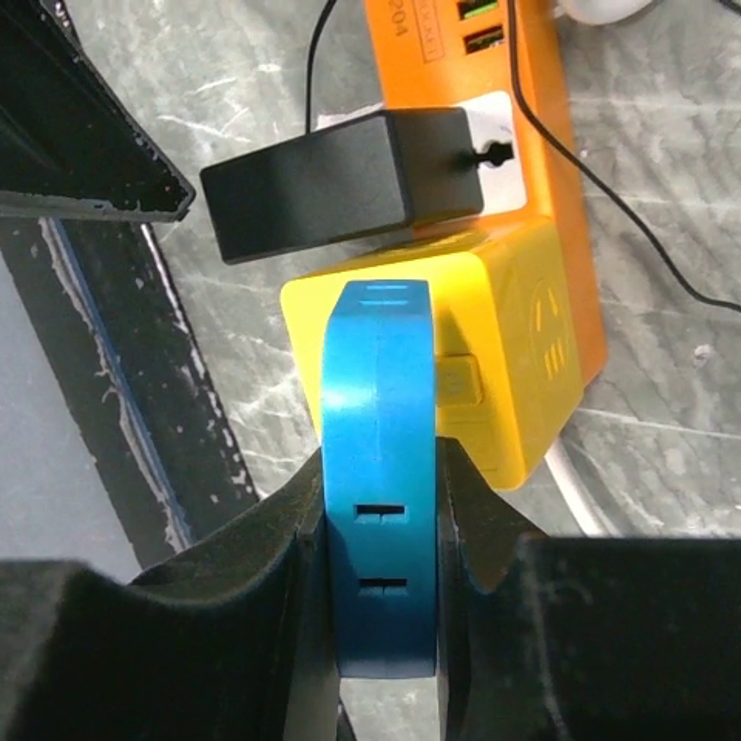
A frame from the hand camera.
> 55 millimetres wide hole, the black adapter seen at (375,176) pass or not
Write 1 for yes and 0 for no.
1
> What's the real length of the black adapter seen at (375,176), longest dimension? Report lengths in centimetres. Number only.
8.1
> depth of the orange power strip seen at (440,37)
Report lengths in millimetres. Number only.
196
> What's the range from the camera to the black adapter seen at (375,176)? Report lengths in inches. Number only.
6.7
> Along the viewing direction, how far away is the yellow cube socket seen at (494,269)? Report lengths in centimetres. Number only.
15.1
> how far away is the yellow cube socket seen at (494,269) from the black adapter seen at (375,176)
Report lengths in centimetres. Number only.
4.3
